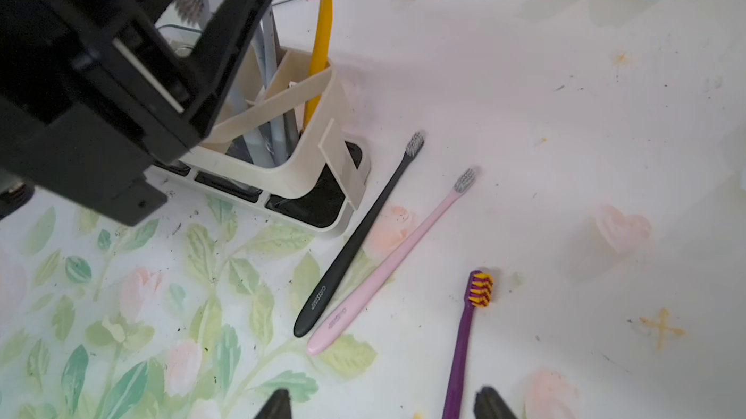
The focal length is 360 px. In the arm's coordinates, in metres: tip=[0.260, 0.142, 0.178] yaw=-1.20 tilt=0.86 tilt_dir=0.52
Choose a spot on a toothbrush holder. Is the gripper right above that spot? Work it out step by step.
Toothbrush holder: at (306, 143)
Spot straight below the gripper: (425, 372)
Gap right in the picture ~ -0.057 m
Gap up in the picture ~ 0.115 m
Picture right, in the arm's axes = (cos(yaw), sin(yaw)) = (cos(-1.20), sin(-1.20)) = (0.362, -0.932)
Picture up, in the arm's axes = (-sin(yaw), cos(yaw)) = (0.932, 0.362)
Move = gap right * picture right + gap up * picture up = -0.057 * (0.362, -0.932) + 0.115 * (0.932, 0.362) = (0.087, 0.095) m
New position = tip + move = (0.260, 0.142) + (0.087, 0.095) = (0.347, 0.237) m
Length of the move = sqrt(0.087**2 + 0.095**2) = 0.129 m
Lined up (within 0.02 m)? 0.129 >= 0.02, so no
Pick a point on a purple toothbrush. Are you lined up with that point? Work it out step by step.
Purple toothbrush: at (461, 352)
Spot straight below the gripper: (425, 372)
Gap right in the picture ~ 0.025 m
Gap up in the picture ~ 0.013 m
Picture right, in the arm's axes = (cos(yaw), sin(yaw)) = (cos(-1.20), sin(-1.20)) = (0.362, -0.932)
Picture up, in the arm's axes = (-sin(yaw), cos(yaw)) = (0.932, 0.362)
Move = gap right * picture right + gap up * picture up = 0.025 * (0.362, -0.932) + 0.013 * (0.932, 0.362) = (0.021, -0.019) m
New position = tip + move = (0.260, 0.142) + (0.021, -0.019) = (0.281, 0.123) m
Length of the move = sqrt(0.021**2 + (-0.019)**2) = 0.028 m
Lined up (within 0.02 m)? 0.028 >= 0.02, so no
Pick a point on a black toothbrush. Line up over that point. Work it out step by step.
Black toothbrush: at (356, 236)
Spot straight below the gripper: (425, 372)
Gap right in the picture ~ -0.053 m
Gap up in the picture ~ 0.093 m
Picture right, in the arm's axes = (cos(yaw), sin(yaw)) = (cos(-1.20), sin(-1.20)) = (0.362, -0.932)
Picture up, in the arm's axes = (-sin(yaw), cos(yaw)) = (0.932, 0.362)
Move = gap right * picture right + gap up * picture up = -0.053 * (0.362, -0.932) + 0.093 * (0.932, 0.362) = (0.067, 0.083) m
New position = tip + move = (0.260, 0.142) + (0.067, 0.083) = (0.327, 0.225) m
Length of the move = sqrt(0.067**2 + 0.083**2) = 0.107 m
Lined up before moving (within 0.02 m)? 0.107 >= 0.02, so no
